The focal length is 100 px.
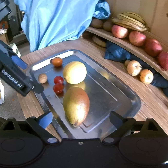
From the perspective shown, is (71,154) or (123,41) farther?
(123,41)

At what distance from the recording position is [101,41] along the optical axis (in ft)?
1.263

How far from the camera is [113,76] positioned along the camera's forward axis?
0.254m

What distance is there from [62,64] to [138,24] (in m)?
0.318

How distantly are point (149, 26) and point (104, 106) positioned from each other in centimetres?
35.8

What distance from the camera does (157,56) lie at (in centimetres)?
24.9

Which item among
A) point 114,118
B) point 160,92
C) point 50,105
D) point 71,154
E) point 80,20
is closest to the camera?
point 71,154

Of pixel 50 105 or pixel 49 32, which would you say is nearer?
pixel 50 105

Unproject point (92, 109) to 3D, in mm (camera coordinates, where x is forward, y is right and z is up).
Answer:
(201, 17, -54)

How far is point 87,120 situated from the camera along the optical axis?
0.183m

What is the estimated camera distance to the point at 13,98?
91.2 centimetres

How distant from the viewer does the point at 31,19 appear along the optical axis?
0.293 metres

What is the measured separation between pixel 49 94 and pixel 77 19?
0.348 meters

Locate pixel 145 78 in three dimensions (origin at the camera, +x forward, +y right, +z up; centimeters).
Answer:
(24.4, 18.4, 1.7)

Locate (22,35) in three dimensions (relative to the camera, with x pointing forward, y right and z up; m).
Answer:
(1.997, -1.682, 1.359)

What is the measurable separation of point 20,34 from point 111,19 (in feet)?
9.414

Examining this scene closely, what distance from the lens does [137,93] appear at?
24.0 cm

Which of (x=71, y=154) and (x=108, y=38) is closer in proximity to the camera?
(x=71, y=154)

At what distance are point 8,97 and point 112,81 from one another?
1.241 m

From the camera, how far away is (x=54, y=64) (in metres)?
0.278

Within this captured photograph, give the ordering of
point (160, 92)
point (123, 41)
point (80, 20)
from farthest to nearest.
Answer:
point (80, 20) → point (123, 41) → point (160, 92)

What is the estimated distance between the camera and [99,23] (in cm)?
37.2

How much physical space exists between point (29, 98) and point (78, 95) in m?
0.135
